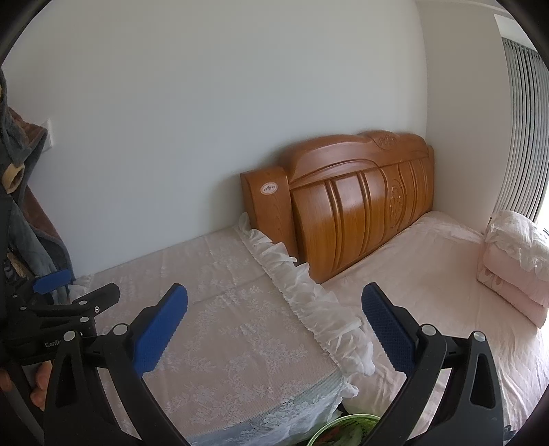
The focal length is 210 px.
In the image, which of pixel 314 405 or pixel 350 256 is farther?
pixel 350 256

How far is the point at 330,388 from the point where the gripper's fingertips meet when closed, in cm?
31.3

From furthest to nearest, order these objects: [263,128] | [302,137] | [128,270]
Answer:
[302,137], [263,128], [128,270]

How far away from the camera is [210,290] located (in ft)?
1.617

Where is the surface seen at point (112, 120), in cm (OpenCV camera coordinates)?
(-47.2, -30.9, 42.9)

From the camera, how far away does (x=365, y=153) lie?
0.837 m

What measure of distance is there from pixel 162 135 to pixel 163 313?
2.018 ft

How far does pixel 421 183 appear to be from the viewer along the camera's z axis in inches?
43.86

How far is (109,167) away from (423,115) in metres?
1.881

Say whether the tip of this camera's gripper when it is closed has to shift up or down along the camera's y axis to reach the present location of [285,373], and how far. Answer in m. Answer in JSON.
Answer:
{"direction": "down", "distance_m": 0.223}

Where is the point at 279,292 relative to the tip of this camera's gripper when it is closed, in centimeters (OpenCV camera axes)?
(1.4, 11.8, 34.8)

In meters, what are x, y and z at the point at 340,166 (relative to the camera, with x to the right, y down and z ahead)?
(0.266, -0.234, 0.785)

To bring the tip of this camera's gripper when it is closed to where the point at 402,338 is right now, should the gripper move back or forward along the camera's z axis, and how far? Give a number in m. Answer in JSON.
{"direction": "back", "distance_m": 0.063}

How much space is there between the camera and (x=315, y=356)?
1.077 feet

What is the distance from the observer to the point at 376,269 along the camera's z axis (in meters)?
0.911

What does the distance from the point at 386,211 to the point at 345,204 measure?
32.4cm

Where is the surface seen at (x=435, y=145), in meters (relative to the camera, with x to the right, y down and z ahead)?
(1.265, -0.620, 1.204)

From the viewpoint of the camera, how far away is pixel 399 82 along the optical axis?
90.2 cm

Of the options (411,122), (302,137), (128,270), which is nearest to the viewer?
(128,270)

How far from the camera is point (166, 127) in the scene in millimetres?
529

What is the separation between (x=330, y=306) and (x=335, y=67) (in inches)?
35.49

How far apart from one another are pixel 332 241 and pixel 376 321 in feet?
2.421

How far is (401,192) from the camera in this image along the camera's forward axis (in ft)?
3.286

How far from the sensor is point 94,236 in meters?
0.524

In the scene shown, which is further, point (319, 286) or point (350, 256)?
point (350, 256)

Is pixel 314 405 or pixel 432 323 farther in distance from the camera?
pixel 432 323

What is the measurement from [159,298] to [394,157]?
3.870 feet
